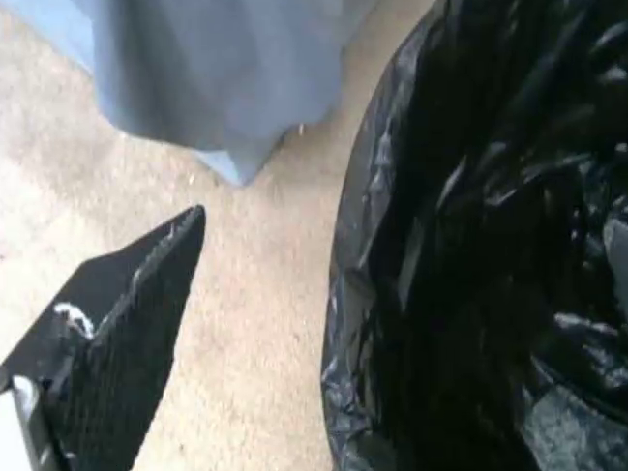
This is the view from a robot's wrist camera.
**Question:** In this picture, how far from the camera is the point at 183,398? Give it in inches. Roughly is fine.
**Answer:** 16 inches

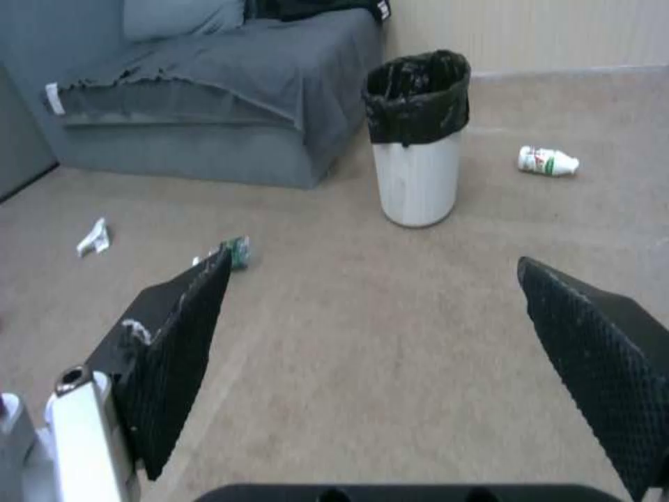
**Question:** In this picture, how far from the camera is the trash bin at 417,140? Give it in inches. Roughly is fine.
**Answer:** 29 inches

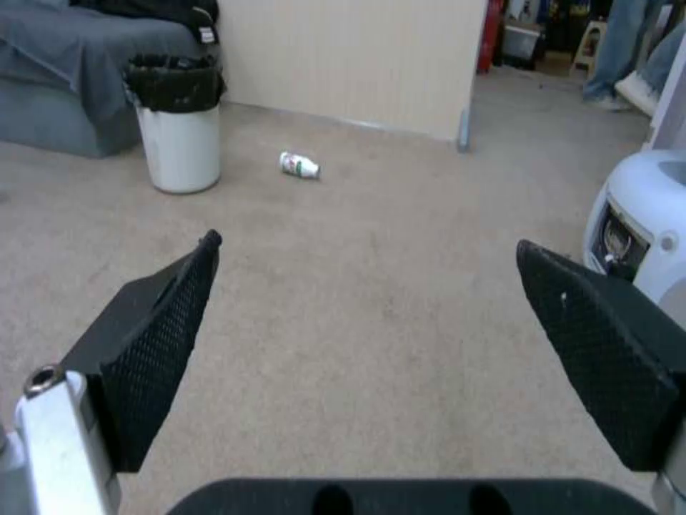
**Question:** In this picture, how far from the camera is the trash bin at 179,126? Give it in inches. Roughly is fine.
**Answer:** 37 inches

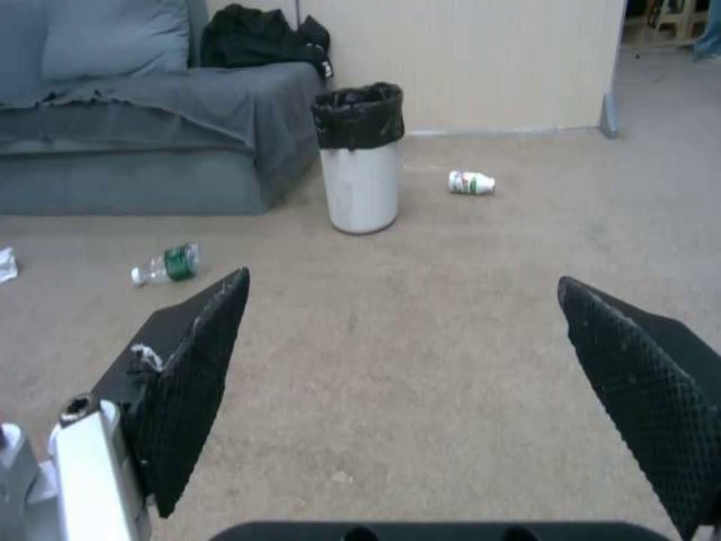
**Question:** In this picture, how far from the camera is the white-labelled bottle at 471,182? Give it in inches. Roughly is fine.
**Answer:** 45 inches

